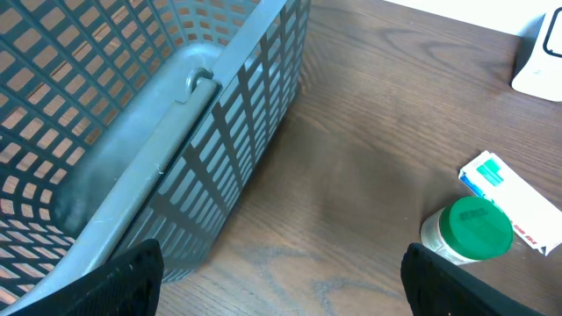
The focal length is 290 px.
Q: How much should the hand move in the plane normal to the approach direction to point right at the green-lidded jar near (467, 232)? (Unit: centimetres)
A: 19.5 cm to the right / 12.9 cm down
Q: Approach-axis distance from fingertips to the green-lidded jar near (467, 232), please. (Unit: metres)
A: about 0.163 m
